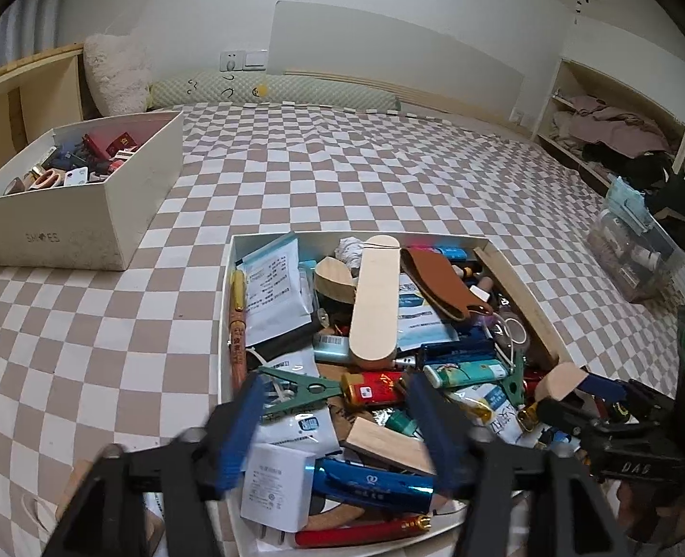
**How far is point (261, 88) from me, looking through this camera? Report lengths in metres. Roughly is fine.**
0.80 metres

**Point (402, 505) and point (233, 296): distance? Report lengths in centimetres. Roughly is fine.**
19 centimetres

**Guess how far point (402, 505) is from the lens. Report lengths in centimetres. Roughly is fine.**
12 centimetres

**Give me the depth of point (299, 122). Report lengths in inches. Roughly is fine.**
27 inches

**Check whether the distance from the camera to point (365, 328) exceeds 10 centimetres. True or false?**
True

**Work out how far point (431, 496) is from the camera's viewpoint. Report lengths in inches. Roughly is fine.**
5 inches

